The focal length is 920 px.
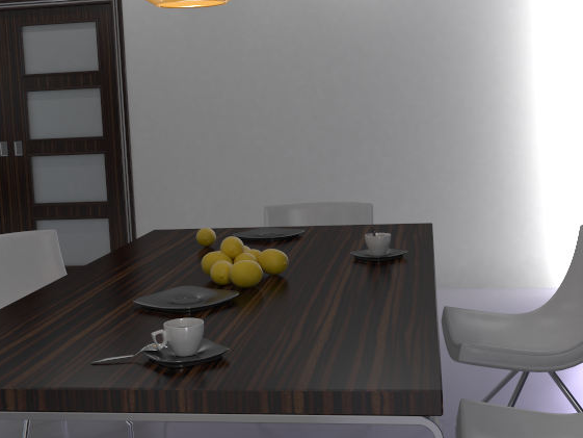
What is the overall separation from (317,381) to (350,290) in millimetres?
769

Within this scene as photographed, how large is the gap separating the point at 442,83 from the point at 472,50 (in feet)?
0.91

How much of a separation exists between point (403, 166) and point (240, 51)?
4.31ft

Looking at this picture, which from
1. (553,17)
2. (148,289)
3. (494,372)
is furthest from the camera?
(553,17)

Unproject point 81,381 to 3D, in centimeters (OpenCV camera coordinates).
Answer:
(-40, 31, 174)

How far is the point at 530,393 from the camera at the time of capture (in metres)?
3.95

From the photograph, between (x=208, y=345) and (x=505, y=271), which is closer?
(x=208, y=345)

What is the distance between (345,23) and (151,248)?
309 cm

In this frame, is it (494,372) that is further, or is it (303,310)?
(494,372)

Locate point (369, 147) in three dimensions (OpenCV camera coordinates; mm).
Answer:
(508, -469, 6019)

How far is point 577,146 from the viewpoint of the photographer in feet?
19.2

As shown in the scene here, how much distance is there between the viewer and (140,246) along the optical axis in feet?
11.0

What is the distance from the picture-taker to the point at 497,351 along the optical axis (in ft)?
9.34

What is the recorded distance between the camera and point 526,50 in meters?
5.80

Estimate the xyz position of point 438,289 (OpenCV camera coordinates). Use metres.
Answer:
(0.96, 0.46, 6.06)

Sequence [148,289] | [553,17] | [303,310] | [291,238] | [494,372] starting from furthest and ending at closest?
[553,17] > [494,372] > [291,238] > [148,289] > [303,310]

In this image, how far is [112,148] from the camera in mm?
6289

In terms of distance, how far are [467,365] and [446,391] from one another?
15.8 inches

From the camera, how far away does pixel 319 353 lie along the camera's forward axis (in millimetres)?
1860

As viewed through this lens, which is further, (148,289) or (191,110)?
(191,110)

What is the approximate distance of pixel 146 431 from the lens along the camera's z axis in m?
3.69

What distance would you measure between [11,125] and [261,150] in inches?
70.0

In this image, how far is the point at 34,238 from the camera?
12.2 ft
